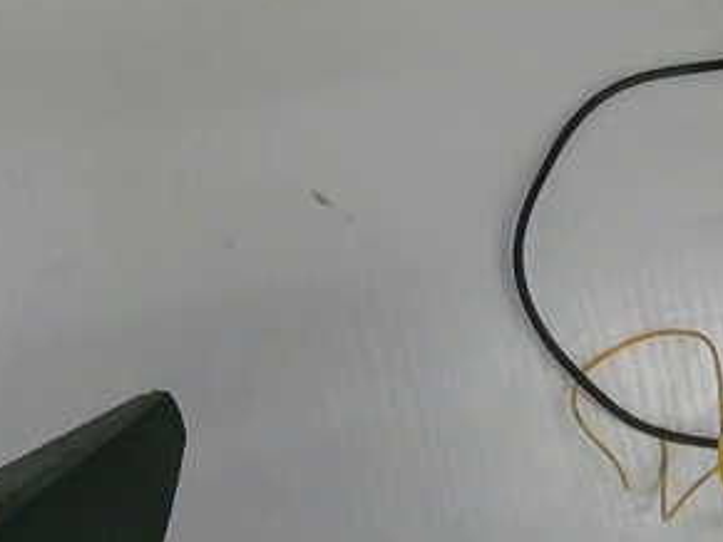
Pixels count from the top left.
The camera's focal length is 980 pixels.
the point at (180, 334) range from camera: 32 cm.
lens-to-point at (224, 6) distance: 33 cm.
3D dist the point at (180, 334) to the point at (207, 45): 10 cm.
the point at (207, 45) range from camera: 33 cm.
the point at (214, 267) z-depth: 32 cm.
